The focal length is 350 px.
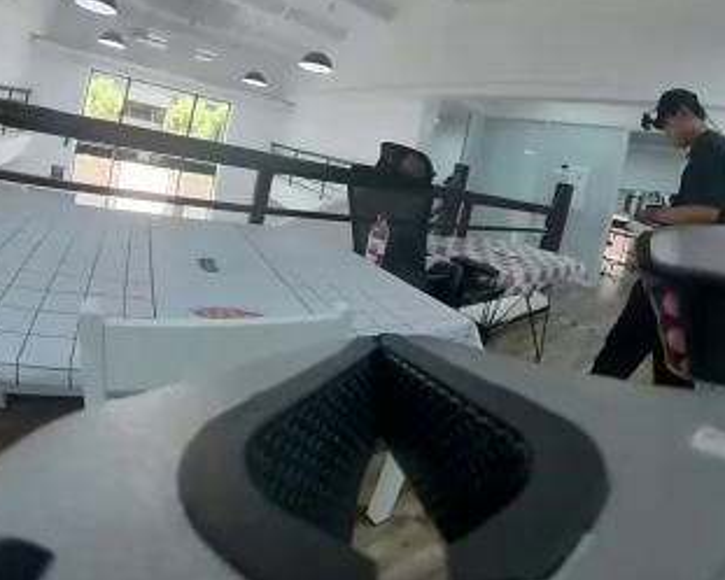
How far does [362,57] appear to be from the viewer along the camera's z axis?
16.125 feet

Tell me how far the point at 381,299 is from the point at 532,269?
1091 mm

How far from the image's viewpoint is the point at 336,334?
559mm

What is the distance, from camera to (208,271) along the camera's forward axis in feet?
2.598

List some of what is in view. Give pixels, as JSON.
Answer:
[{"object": "table", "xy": [31, 269]}]

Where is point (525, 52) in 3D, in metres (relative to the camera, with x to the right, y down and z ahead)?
(1.948, -2.622, 3.193)

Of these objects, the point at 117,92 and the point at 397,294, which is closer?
the point at 397,294

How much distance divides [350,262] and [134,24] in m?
6.514

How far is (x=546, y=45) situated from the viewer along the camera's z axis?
300.5cm

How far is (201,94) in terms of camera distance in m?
5.011

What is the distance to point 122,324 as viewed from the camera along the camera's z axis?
382 mm

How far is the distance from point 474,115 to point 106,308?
576.9 centimetres

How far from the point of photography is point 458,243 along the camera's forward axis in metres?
1.931

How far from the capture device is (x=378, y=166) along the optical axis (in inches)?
57.42

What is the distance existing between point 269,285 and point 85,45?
6655 mm

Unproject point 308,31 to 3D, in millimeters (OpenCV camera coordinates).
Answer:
(-984, -4422, 4952)

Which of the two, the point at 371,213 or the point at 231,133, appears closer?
the point at 371,213

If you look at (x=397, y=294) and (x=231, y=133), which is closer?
(x=397, y=294)
